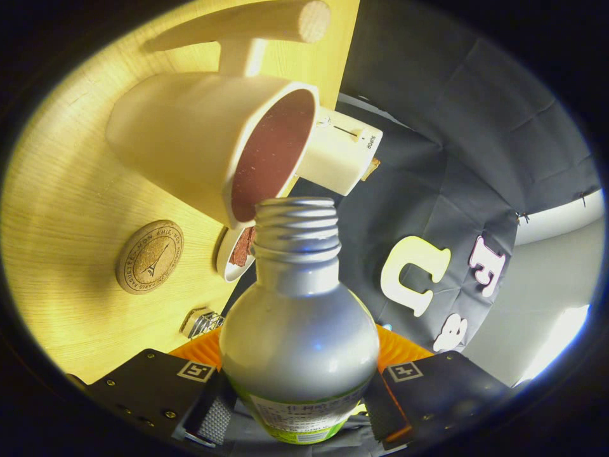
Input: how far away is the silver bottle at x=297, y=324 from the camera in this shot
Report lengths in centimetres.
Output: 6.9 cm
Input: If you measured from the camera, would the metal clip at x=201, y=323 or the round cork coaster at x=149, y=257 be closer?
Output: the round cork coaster
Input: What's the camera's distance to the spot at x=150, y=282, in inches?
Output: 6.5 in
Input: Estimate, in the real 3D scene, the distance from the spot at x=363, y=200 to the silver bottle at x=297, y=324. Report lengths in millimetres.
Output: 733 mm
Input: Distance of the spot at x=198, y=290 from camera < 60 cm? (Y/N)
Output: Y
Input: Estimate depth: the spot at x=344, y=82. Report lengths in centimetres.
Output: 71.4 cm
